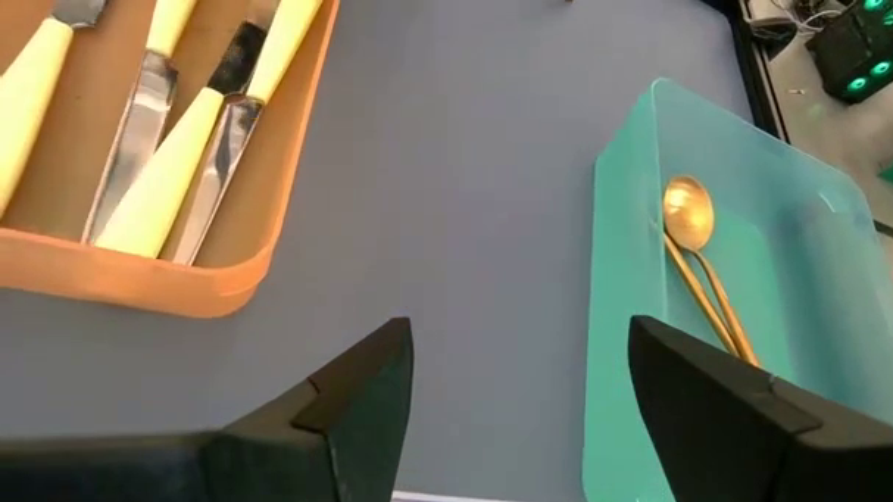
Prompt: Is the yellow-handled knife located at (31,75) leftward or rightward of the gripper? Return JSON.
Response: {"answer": "left"}

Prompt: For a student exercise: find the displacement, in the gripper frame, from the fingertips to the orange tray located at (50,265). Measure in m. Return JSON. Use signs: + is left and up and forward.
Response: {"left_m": 0.140, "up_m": 0.005, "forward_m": 0.041}

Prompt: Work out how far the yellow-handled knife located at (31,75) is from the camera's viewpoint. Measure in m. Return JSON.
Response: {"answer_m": 0.199}

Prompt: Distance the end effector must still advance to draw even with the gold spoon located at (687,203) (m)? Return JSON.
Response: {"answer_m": 0.230}

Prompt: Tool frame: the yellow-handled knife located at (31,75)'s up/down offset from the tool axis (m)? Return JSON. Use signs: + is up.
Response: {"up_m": 0.060}

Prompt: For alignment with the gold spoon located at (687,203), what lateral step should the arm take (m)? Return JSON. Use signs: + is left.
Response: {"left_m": -0.140}

